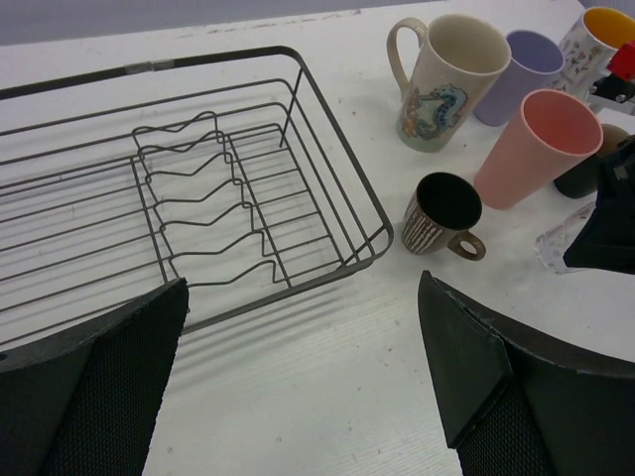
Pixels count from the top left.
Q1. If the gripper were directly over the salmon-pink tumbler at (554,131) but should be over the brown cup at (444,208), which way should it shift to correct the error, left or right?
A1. Left.

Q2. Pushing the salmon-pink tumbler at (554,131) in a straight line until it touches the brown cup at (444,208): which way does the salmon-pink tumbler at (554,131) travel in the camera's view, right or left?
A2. Left.

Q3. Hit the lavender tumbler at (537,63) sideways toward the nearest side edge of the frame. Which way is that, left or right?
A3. Right.

